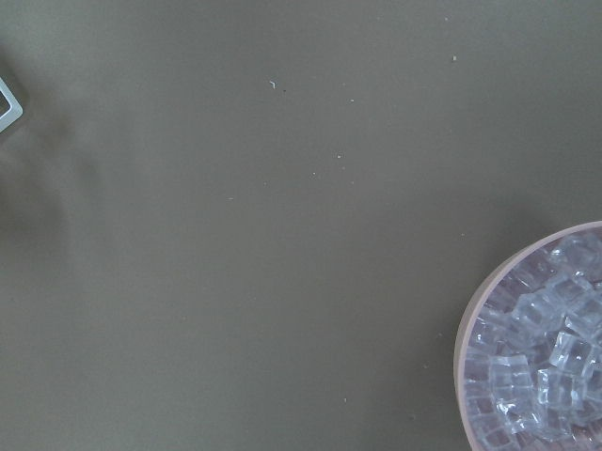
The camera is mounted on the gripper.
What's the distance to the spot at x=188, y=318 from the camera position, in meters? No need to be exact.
It's roughly 0.37 m from the lens.
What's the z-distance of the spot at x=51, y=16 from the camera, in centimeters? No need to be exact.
39 cm from the camera.
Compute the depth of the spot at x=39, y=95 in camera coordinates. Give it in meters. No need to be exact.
The camera is 0.39 m from the spot at x=39, y=95.
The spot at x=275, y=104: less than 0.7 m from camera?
Yes
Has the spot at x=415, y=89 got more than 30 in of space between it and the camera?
No
